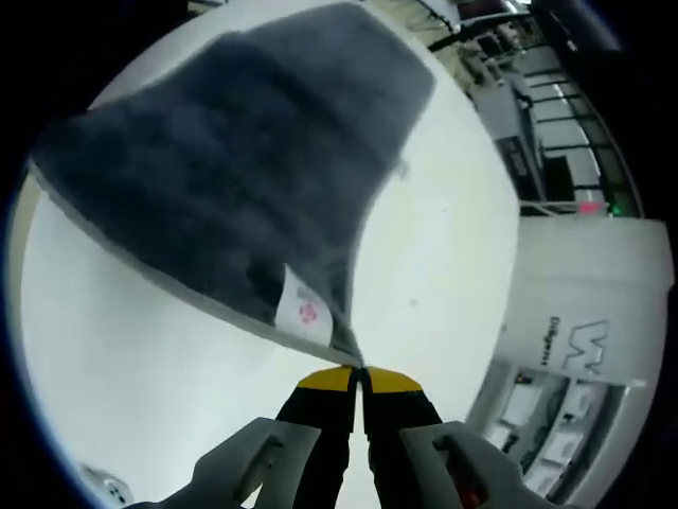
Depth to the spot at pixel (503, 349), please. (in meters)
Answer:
1.907
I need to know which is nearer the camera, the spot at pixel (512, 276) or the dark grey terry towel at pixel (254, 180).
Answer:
dark grey terry towel at pixel (254, 180)
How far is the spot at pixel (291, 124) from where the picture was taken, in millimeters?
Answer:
217
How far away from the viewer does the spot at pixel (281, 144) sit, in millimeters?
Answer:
215
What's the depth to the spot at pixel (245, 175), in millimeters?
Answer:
195
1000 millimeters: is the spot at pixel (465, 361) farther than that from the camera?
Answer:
no
